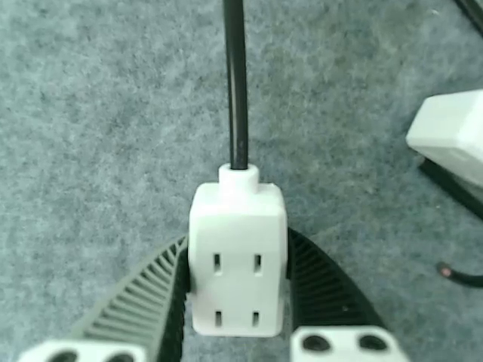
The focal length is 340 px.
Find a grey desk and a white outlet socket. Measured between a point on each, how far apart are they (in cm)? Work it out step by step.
Grey desk: at (91, 113), depth ≈ 13.2 cm
White outlet socket: at (238, 272), depth ≈ 10.4 cm
Gap across the image ≈ 7.9 cm
Depth gap = 13.2 - 10.4 = 2.8 cm
Distance = √(gap across the image² + depth gap²) = √(7.9² + 2.8²) = 8.4 cm
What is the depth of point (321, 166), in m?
0.140
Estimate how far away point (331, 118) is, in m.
0.139
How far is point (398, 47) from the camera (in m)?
0.139
